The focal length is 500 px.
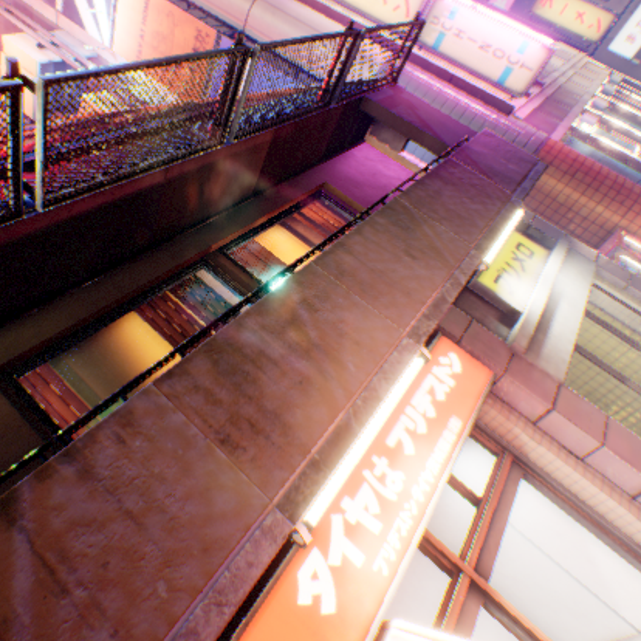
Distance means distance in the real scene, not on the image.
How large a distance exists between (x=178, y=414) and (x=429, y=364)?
345 centimetres

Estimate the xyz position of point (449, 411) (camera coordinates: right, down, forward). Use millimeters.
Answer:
(1305, 895, 5564)

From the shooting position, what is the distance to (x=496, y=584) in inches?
326

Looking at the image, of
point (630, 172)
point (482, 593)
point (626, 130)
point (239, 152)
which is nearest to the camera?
point (482, 593)

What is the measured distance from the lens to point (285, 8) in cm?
1339

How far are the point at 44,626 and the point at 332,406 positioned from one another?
6.76 ft

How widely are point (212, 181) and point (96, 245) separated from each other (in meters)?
1.77

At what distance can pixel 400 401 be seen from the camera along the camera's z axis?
537cm

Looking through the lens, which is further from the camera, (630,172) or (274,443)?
(630,172)

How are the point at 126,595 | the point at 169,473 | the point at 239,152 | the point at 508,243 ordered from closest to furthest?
the point at 126,595, the point at 169,473, the point at 239,152, the point at 508,243

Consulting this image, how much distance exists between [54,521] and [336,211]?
7372 mm

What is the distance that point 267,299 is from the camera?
411 cm

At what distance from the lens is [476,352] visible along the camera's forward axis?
6.22 meters

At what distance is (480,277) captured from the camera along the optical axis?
7.33m

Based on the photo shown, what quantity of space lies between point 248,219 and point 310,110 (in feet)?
6.00

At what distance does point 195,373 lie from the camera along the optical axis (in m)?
3.40

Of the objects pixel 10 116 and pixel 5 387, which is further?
pixel 5 387

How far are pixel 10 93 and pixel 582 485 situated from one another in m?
6.72

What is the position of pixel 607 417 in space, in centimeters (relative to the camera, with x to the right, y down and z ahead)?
(324, 104, 636)

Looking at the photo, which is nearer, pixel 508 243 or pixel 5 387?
pixel 5 387

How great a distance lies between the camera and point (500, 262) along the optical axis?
7.83 meters

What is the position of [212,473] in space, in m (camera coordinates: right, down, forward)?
(-0.65, 0.88, 3.03)

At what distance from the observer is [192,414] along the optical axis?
321 cm
